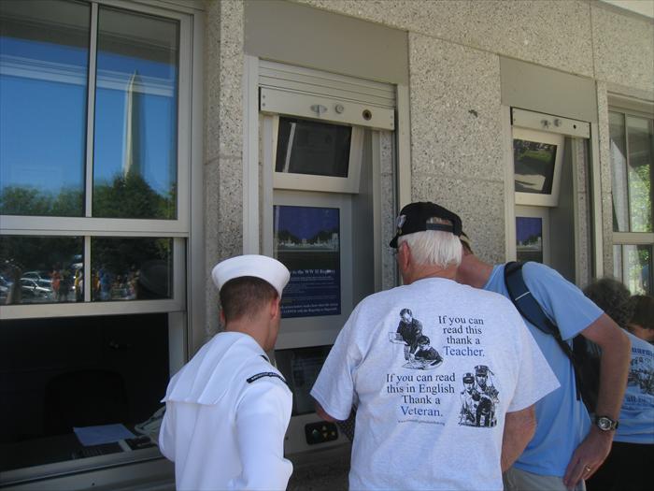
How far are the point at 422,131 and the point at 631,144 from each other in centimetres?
261

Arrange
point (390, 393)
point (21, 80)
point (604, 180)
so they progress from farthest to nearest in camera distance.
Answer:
point (604, 180), point (21, 80), point (390, 393)

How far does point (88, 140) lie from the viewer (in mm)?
2477

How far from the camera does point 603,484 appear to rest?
2.70 m

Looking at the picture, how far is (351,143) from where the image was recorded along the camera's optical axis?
3.07 m

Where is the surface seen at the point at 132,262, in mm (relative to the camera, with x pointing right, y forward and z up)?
(-957, 2545, -83)

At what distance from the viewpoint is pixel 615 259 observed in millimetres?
4398

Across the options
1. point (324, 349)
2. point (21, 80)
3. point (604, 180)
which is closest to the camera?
point (21, 80)

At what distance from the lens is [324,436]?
277 cm

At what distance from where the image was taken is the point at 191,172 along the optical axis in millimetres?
2680

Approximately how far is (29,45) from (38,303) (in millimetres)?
1229

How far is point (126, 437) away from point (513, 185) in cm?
288

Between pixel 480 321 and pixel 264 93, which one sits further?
pixel 264 93

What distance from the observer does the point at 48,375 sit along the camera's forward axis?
591cm

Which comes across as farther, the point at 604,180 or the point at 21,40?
the point at 604,180

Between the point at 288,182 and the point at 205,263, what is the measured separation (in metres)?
0.66

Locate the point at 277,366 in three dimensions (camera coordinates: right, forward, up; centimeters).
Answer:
(-27, 287, -67)

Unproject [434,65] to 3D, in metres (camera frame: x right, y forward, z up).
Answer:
(0.67, 3.22, 1.12)

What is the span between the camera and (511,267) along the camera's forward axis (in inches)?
87.7

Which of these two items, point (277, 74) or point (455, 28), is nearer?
point (277, 74)

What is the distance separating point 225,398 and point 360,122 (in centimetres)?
193

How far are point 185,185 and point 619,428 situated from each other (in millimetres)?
2540

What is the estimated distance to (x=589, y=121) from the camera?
13.0 ft
